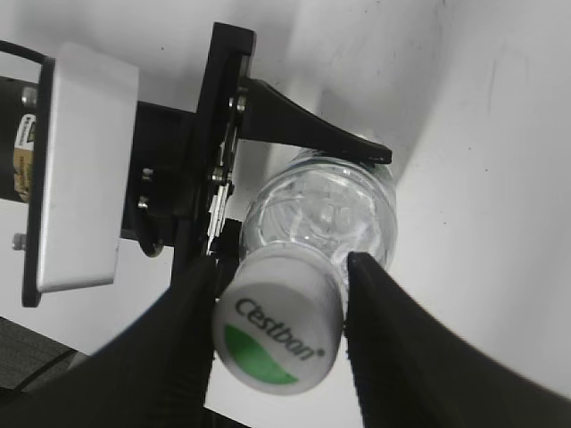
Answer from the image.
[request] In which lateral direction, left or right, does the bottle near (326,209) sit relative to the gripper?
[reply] right
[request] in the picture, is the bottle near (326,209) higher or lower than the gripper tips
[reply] higher
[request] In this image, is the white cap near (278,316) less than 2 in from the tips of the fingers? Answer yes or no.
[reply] yes
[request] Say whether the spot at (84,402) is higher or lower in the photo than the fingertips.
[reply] lower
